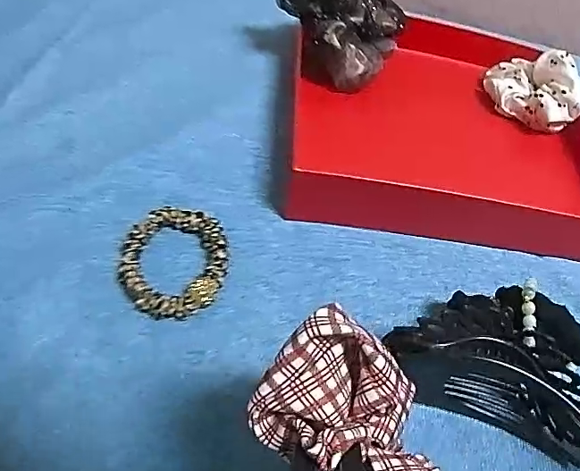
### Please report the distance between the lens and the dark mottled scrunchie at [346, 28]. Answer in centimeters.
~37.4 cm.

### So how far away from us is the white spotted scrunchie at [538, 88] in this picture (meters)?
~0.404 m.

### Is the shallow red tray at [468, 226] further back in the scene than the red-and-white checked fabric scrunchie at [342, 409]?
Yes.

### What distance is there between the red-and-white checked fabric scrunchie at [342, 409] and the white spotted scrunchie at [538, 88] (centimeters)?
~37.5 cm.

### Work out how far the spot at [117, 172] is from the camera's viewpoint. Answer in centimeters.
~29.9 cm.

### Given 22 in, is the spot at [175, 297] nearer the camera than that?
Yes.

